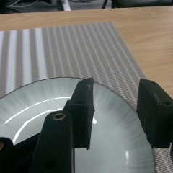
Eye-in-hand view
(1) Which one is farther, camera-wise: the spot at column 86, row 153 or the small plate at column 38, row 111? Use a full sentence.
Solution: Of the spot at column 86, row 153 and the small plate at column 38, row 111, the one with the larger depth is the small plate at column 38, row 111.
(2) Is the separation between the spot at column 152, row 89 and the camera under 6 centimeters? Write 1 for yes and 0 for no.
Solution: 0
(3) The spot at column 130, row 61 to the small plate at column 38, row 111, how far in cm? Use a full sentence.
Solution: In the real scene, the spot at column 130, row 61 and the small plate at column 38, row 111 are separated by 17.2 centimeters, point to point.
